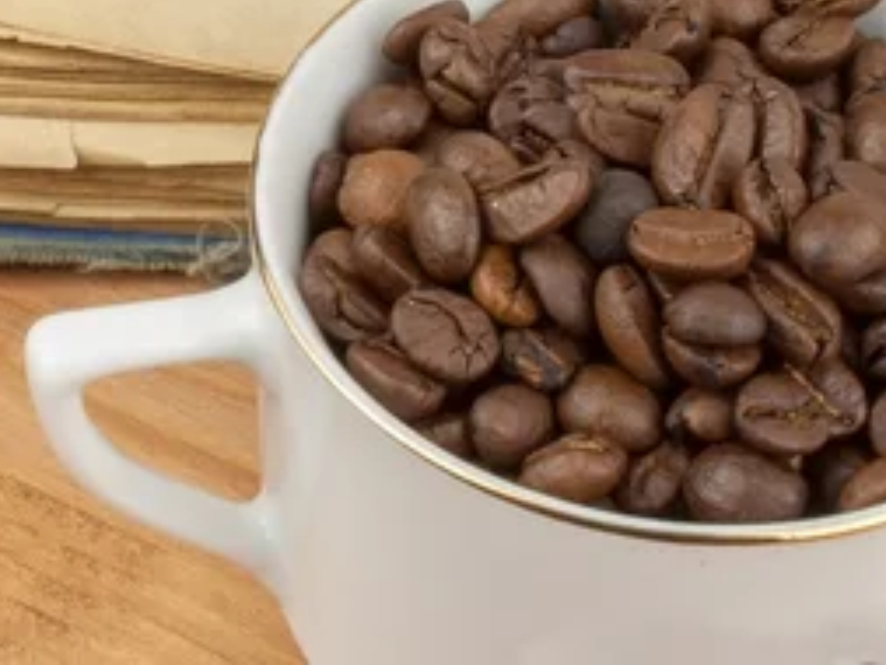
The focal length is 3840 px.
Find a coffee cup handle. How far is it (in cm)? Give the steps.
Location: (141, 351)
Edges: (106, 306), (271, 582)
Size in pixels = √((271 − 106)² + (582 − 306)²) = 322 px
True size ≈ 3.1 cm
Depth = focal length × true size / size in pixels = 3840 × 3.1 / 322 = 37.0 cm
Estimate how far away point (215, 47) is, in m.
0.423
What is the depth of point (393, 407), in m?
0.356
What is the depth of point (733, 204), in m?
0.359
